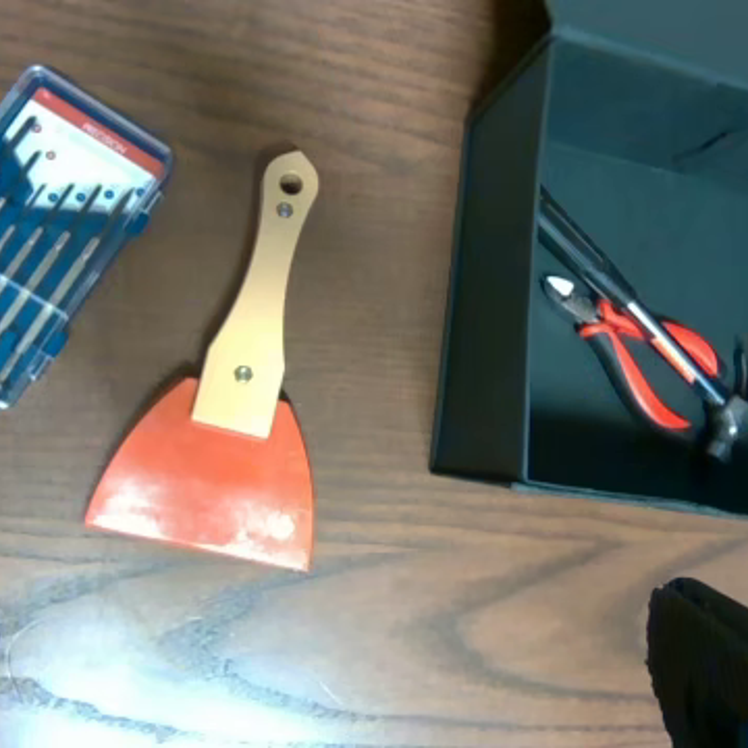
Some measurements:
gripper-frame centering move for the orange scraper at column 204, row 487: left: 4.9 cm and down: 9.5 cm
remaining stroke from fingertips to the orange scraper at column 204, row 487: 16.3 cm
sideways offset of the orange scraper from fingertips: left: 4.9 cm
